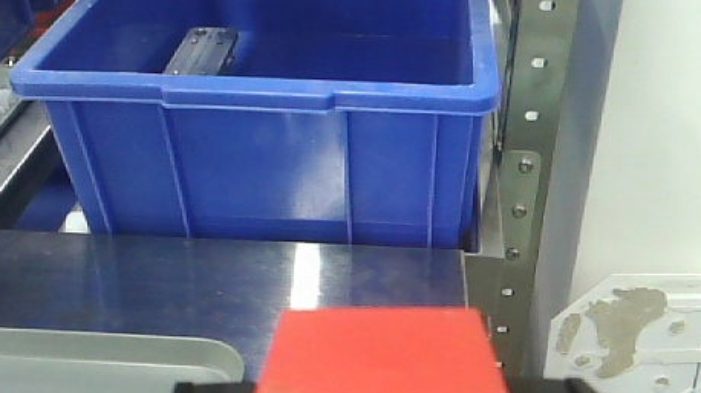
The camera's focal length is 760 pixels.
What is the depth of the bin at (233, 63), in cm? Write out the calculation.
Physical size ≈ 34.5 cm
Edges: (24, 55), (497, 74)
Apparent size = √((497 - 24)² + (74 - 55)²) = 473 px
Depth = focal length × physical size / apparent size = 760 × 34.5 / 473 = 55.4 cm
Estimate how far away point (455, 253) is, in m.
0.596
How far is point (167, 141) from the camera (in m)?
0.566
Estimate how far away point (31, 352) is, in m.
0.479
